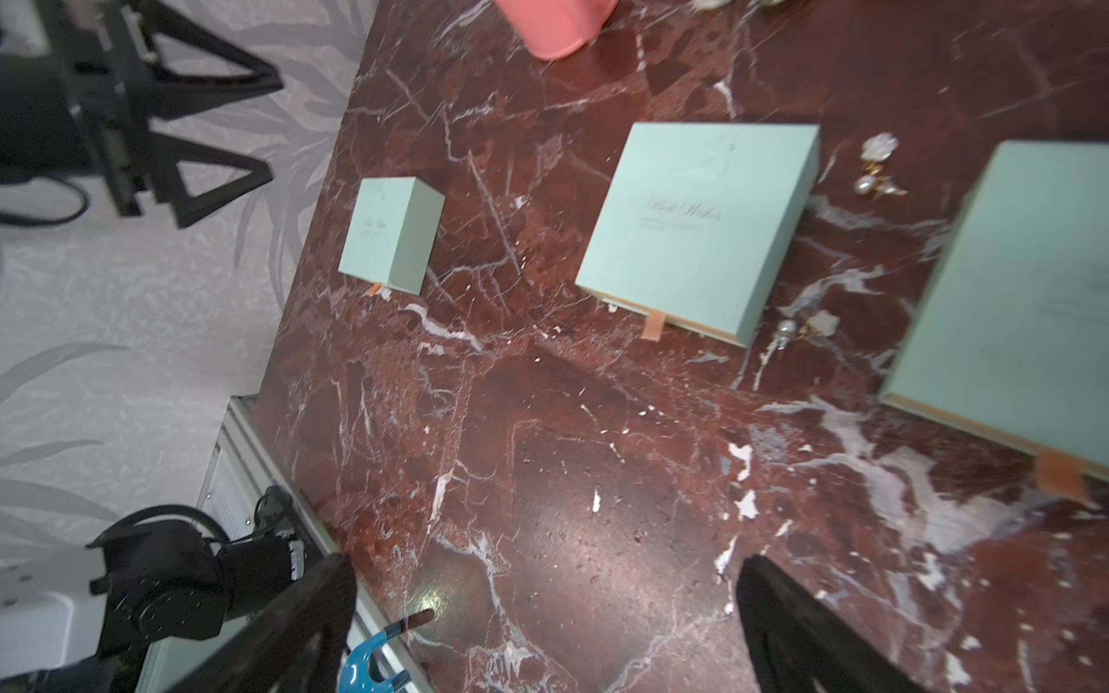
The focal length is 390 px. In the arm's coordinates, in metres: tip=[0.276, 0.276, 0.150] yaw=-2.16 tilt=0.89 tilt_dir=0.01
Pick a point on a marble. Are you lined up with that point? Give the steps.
Marble: at (549, 474)
Going straight down, the gripper lands at: (696, 504)
Error right in the image ≈ -0.094 m
Error up in the image ≈ 0.009 m
Image right, in the arm's axes = (cos(yaw), sin(yaw)) = (cos(-2.16), sin(-2.16)) = (-0.556, -0.831)
Image up, in the arm's axes = (-sin(yaw), cos(yaw)) = (0.831, -0.556)
Move = error right × image right + error up × image up = -0.094 × (-0.556, -0.831) + 0.009 × (0.831, -0.556) = (0.060, 0.073) m
New position = tip + move = (0.276, 0.276) + (0.060, 0.073) = (0.336, 0.349) m
Distance to move = √(0.060² + 0.073²) = 0.094 m
Lined up (within 0.02 m)? 0.094 ≥ 0.02, so no
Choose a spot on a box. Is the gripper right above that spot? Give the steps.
Box: at (710, 189)
Going straight down, the gripper lands at: (696, 504)
Error right in the image ≈ 0.028 m
Error up in the image ≈ 0.143 m
Image right, in the arm's axes = (cos(yaw), sin(yaw)) = (cos(-2.16), sin(-2.16)) = (-0.556, -0.831)
Image up, in the arm's axes = (-sin(yaw), cos(yaw)) = (0.831, -0.556)
Move = error right × image right + error up × image up = 0.028 × (-0.556, -0.831) + 0.143 × (0.831, -0.556) = (0.103, -0.103) m
New position = tip + move = (0.276, 0.276) + (0.103, -0.103) = (0.379, 0.173) m
Distance to move = √(0.103² + (-0.103)²) = 0.146 m
Lined up (within 0.02 m)? 0.146 ≥ 0.02, so no
